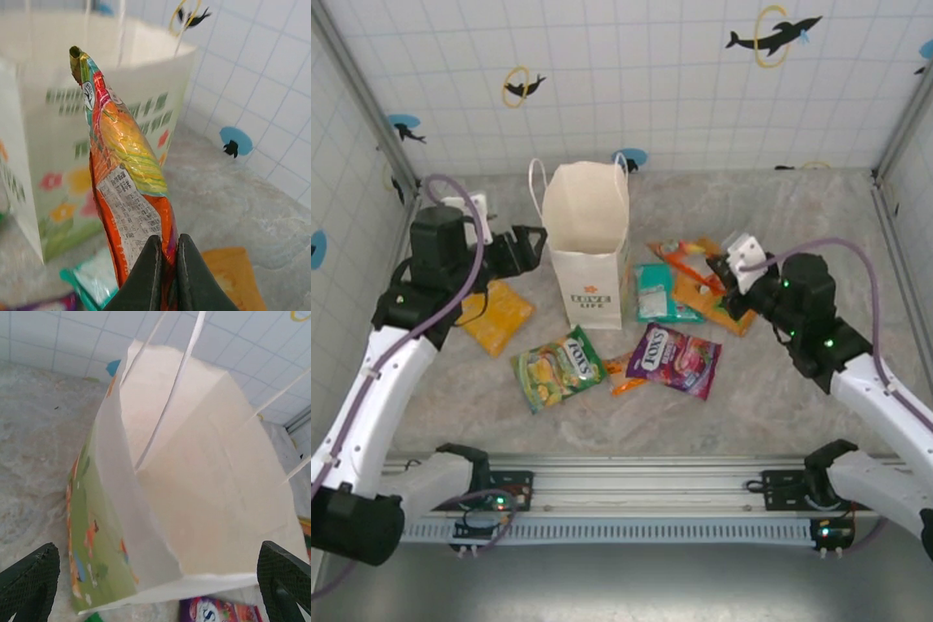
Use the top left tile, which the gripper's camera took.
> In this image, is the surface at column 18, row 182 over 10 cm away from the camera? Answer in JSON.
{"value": true}
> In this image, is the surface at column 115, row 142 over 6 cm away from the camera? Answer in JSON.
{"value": true}
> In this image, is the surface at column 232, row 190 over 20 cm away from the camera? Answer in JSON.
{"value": true}
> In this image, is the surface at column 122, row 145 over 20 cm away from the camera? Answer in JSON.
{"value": false}
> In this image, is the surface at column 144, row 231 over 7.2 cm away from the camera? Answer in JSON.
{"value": true}
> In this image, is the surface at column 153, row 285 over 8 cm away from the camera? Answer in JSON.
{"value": false}
